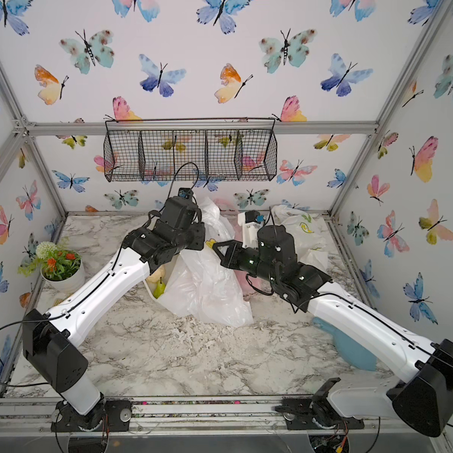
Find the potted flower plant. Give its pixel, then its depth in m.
(61, 270), 0.854 m
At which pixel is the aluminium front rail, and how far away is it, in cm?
(218, 414), 76.7 cm
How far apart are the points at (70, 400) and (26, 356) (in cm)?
15.3
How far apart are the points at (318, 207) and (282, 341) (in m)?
0.664
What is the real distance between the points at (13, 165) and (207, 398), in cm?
88.7
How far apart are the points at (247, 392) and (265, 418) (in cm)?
7.4
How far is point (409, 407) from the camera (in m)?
0.435
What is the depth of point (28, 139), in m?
0.959
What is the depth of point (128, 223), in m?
1.206
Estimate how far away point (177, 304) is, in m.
0.833
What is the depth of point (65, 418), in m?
0.744
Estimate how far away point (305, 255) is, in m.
0.939
